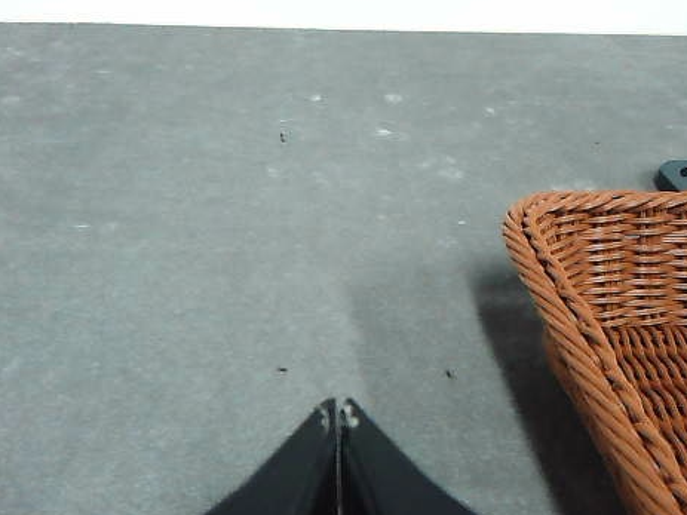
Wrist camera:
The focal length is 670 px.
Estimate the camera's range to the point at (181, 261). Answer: About 35.6 centimeters
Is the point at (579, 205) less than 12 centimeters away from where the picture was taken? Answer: No
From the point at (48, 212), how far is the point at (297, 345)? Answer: About 18.5 centimeters
